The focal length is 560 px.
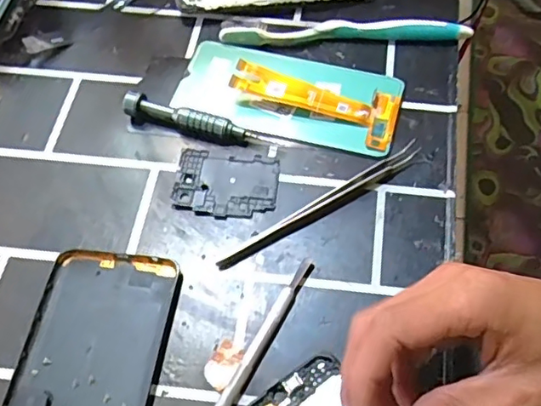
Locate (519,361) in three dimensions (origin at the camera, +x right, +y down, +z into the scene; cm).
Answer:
(10.2, 6.5, 22.2)

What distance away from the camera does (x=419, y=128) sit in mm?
386

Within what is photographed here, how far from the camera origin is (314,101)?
393 millimetres

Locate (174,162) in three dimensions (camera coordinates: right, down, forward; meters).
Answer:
(-0.063, -0.027, 0.385)

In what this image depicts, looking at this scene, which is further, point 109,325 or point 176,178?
point 176,178

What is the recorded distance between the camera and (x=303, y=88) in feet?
1.30

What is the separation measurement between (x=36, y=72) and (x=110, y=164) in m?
0.10

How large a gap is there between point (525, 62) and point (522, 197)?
0.41m

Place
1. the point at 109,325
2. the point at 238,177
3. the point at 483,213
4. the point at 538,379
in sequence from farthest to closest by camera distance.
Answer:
the point at 483,213, the point at 238,177, the point at 109,325, the point at 538,379

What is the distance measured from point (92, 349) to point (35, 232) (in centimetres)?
8.9

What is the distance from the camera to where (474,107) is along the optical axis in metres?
1.36

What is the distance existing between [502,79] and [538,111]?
12.9cm

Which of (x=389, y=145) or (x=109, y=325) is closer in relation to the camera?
(x=109, y=325)

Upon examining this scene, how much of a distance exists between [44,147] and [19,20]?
0.370ft

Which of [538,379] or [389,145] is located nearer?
[538,379]

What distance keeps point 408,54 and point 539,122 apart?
106.7cm

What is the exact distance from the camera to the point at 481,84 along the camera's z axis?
1391 mm

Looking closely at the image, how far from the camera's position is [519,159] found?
1296 millimetres

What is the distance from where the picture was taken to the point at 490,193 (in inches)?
49.72

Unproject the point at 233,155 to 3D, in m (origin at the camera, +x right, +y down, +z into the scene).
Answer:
(-0.024, -0.032, 0.383)

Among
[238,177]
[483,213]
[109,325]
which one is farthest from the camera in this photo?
[483,213]

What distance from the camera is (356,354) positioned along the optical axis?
22.9cm

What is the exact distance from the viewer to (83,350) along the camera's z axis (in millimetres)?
329
